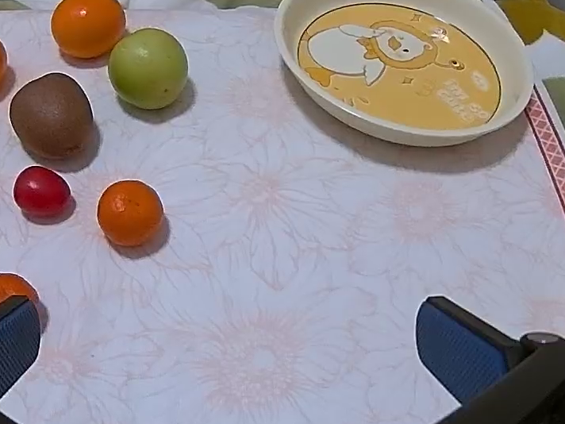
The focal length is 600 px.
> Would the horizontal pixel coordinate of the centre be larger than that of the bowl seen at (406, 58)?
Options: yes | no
no
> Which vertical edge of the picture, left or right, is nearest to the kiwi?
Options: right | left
left
